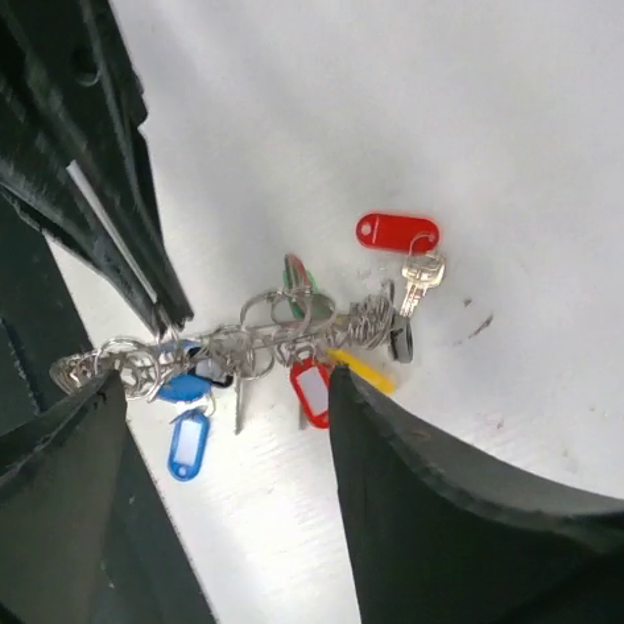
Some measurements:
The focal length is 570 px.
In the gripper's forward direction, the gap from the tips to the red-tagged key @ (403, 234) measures 17.1 cm.
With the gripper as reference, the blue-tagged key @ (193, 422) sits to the left.
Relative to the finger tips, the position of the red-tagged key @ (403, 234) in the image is higher.
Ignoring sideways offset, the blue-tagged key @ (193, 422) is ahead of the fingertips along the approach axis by 10.2 cm.
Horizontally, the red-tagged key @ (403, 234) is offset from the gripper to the right.
